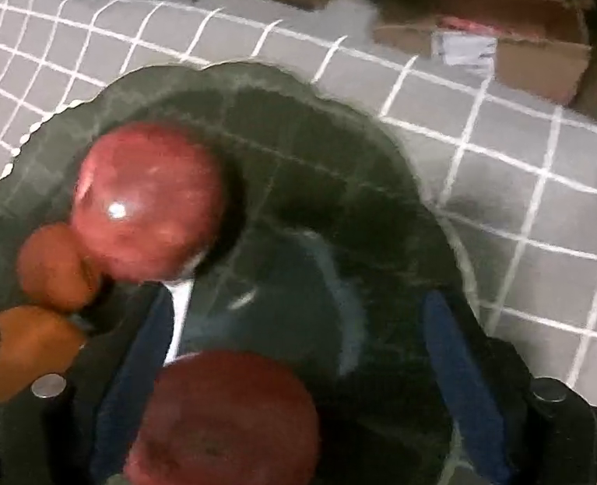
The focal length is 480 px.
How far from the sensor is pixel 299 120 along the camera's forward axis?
0.221 metres

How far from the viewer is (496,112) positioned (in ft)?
0.686

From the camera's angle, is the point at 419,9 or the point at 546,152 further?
the point at 419,9

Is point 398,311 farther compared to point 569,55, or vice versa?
point 569,55

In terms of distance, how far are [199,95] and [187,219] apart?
0.297 feet

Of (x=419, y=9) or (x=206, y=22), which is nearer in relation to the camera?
(x=206, y=22)

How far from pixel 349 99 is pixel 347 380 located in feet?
0.433

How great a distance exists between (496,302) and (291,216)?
3.99 inches

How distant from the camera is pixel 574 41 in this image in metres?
0.468

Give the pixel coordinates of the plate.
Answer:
(396, 166)

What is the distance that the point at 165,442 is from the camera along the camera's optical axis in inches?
5.61

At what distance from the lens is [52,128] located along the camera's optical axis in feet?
0.724

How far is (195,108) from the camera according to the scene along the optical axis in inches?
9.60

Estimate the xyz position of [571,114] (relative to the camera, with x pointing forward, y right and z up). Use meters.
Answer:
(0.202, 0.134, 0.059)

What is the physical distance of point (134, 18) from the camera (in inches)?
10.53

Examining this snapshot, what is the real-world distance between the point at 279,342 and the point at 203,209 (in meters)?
0.069

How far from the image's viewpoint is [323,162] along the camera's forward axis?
22.0cm

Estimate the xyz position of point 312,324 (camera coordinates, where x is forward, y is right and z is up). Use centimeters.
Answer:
(21.0, 0.6, -3.6)

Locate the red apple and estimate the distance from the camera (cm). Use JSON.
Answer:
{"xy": [150, 202], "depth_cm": 17.8}
